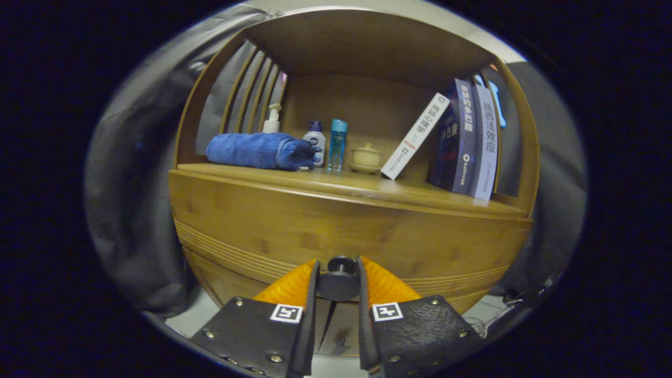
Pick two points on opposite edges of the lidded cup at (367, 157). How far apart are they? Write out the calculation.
Physical size ≈ 6.6 cm
Opposite edges: (351, 156), (380, 159)
Apparent size = √((380 − 351)² + (159 − 156)²) = 29 px
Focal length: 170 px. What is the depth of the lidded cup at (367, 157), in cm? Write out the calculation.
Depth = focal length × physical size / apparent size = 170 × 6.6 / 29 = 38.7 cm
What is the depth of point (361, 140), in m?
0.463
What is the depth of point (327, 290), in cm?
11.1
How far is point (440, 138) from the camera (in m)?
0.337
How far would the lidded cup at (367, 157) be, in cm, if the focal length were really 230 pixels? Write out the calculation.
Depth = focal length × physical size / apparent size = 230 × 6.6 / 29 = 52.3 cm
